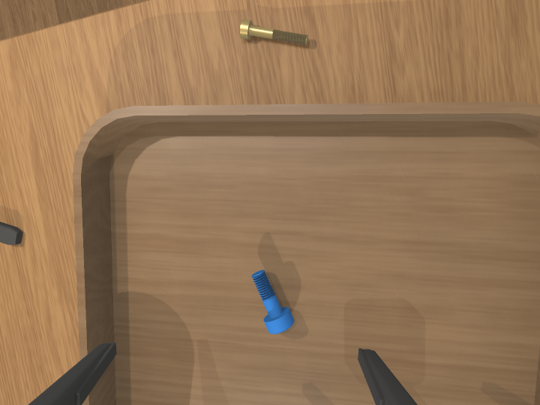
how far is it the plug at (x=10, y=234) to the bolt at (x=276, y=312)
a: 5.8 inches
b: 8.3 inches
b
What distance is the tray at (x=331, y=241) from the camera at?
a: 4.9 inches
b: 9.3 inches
b
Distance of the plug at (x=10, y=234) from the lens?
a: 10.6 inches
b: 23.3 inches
a
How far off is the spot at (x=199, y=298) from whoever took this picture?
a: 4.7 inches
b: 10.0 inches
b
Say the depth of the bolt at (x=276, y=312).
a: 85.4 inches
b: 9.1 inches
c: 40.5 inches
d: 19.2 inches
b
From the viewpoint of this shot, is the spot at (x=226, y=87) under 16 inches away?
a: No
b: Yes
b
